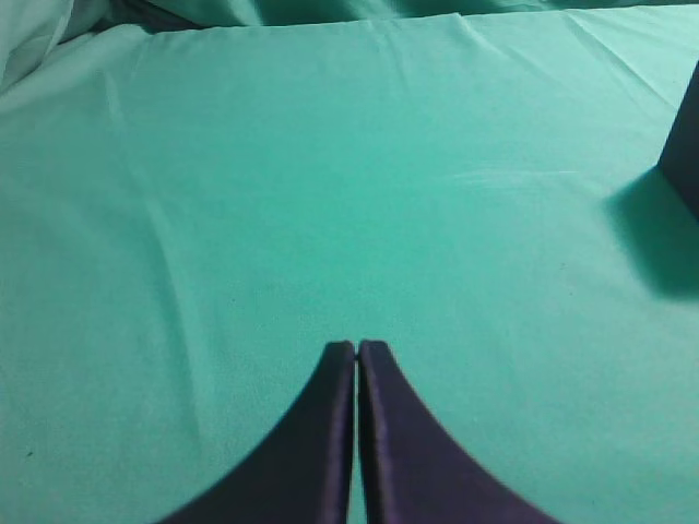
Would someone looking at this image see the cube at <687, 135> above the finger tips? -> Yes.
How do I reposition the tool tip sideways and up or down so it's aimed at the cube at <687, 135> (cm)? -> It needs 21.3 centimeters right and 1.3 centimeters up.
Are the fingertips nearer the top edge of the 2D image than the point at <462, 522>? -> Yes.
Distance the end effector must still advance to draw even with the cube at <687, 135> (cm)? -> Still 24.9 centimeters.
